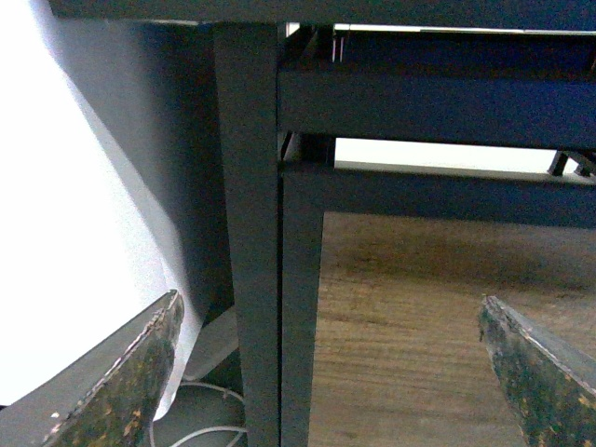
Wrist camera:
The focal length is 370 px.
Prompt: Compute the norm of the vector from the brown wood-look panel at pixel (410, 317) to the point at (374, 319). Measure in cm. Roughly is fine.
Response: 3

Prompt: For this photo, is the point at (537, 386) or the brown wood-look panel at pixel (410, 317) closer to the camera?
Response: point at (537, 386)

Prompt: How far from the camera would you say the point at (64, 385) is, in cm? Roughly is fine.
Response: 6

